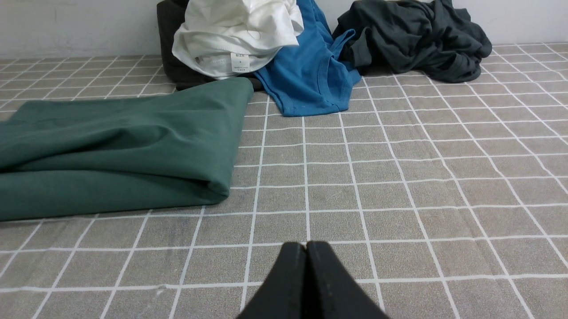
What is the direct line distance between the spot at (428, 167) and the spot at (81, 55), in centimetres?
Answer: 68.9 cm
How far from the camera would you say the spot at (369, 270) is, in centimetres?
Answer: I'd say 30.6 cm.
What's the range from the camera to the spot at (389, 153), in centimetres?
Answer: 43.8 cm or so.
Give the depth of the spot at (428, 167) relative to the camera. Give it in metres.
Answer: Depth: 0.414 m.
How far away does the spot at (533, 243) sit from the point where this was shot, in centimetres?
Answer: It's about 32.2 cm away.
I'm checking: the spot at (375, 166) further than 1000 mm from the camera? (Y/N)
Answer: N
